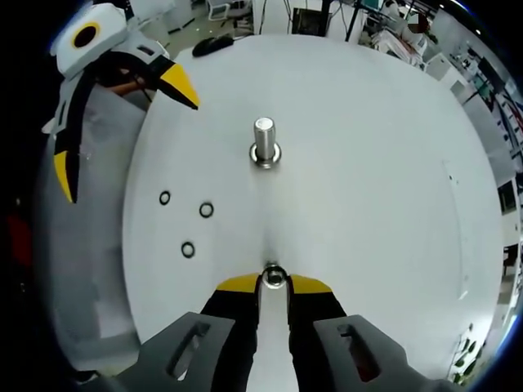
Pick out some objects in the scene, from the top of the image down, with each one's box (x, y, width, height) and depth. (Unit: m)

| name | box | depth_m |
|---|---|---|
| silver metal bolt | [250, 118, 31, 51] | 0.177 |
| silver metal bolt | [262, 264, 24, 25] | 0.126 |

